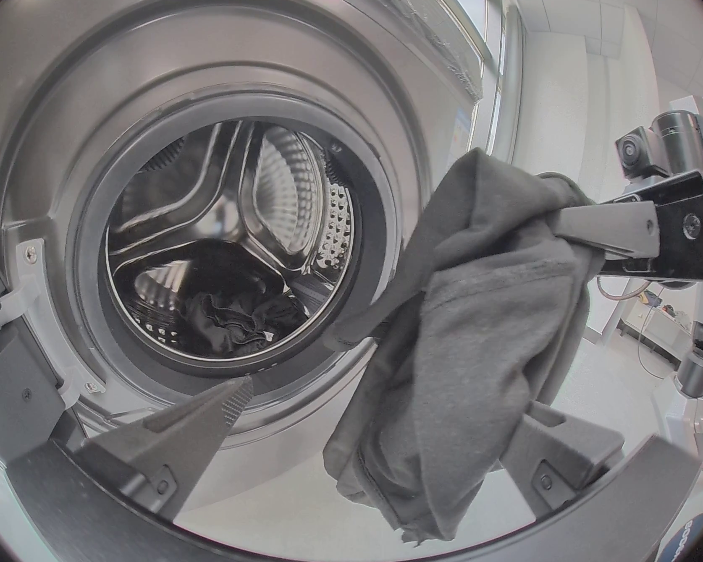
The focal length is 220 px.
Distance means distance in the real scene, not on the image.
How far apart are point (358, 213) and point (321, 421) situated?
0.359 m

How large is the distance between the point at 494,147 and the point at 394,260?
6.926 feet

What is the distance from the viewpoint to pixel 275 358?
0.305 metres

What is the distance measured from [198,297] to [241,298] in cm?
8.0

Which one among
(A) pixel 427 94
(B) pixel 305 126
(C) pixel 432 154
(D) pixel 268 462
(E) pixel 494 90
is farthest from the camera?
(E) pixel 494 90

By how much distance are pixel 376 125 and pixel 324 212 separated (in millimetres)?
369

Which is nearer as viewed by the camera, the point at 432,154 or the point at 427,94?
the point at 427,94

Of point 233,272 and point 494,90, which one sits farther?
point 494,90

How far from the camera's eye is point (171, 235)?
0.323m

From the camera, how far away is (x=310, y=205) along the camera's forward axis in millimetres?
518

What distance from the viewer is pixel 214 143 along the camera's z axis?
0.311 metres

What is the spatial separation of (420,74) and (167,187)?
1.369 feet

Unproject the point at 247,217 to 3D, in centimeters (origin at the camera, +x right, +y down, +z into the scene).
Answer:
(-20.9, -12.7, 40.0)

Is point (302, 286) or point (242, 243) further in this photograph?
point (302, 286)

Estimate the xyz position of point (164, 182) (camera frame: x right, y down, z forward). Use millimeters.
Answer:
(-324, -167, 282)

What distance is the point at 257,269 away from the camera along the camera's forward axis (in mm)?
470

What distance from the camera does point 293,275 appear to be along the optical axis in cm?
56.0

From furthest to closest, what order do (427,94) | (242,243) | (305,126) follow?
1. (242,243)
2. (427,94)
3. (305,126)

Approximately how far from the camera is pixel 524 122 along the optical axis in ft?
4.577

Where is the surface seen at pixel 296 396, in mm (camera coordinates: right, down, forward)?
(-76, 162, 282)

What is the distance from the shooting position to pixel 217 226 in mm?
371

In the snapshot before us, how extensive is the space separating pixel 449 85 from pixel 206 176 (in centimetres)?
41.3

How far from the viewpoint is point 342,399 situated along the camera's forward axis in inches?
14.48
